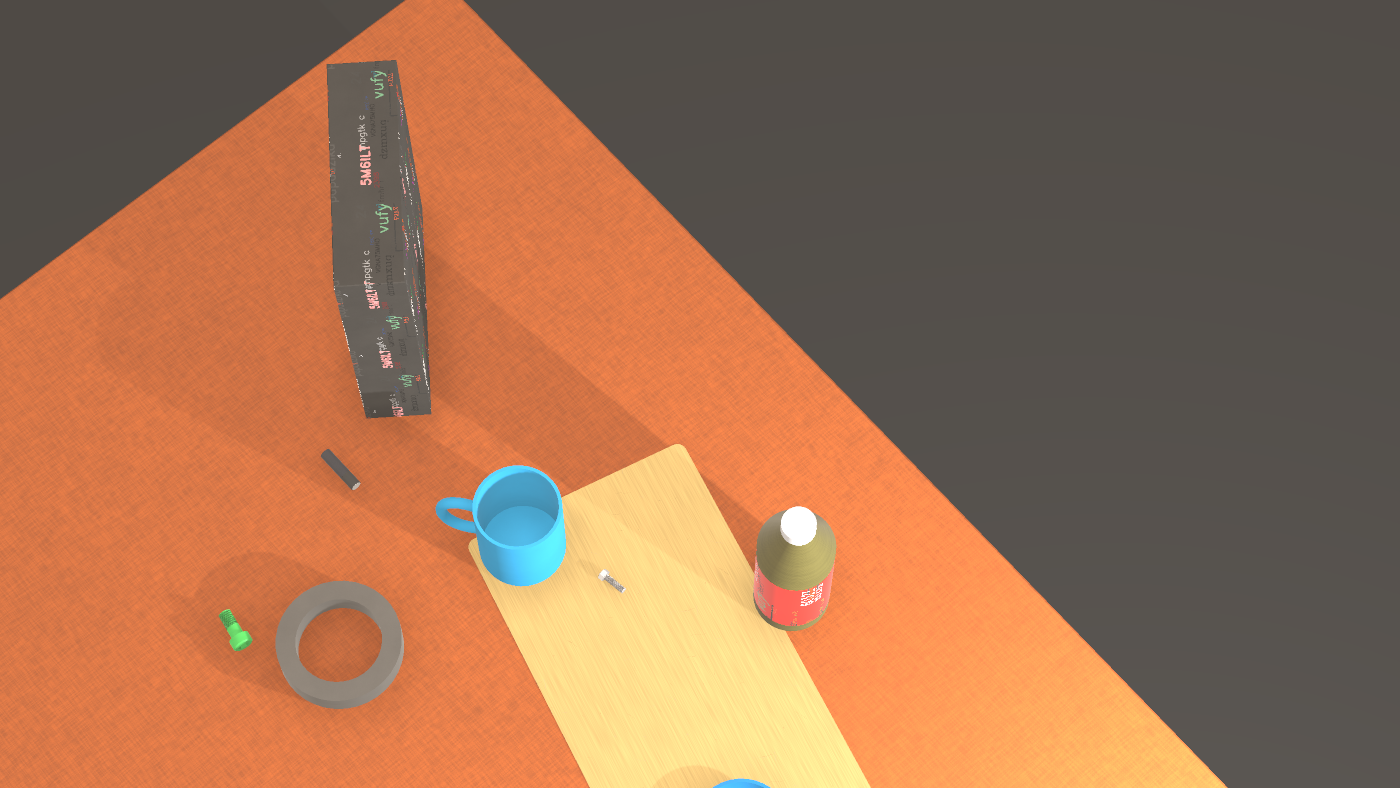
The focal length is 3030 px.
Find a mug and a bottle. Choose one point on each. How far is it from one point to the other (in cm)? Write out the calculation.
Mug: pixel (514, 524), depth ≈ 271.8 cm
Bottle: pixel (794, 569), depth ≈ 255.7 cm
Gap across the image ≈ 24.8 cm
Depth gap = 271.8 − 255.7 = 16.1 cm
Straight-line distance = √(gap across the image² + depth gap²) = √(24.8² + 16.1²) = 29.6 cm
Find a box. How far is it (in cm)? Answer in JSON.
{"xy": [378, 238], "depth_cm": 251.3}
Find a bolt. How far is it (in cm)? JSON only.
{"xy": [235, 631], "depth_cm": 266.6}
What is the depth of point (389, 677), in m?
2.65
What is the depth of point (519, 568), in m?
2.65
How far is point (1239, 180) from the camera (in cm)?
380.8
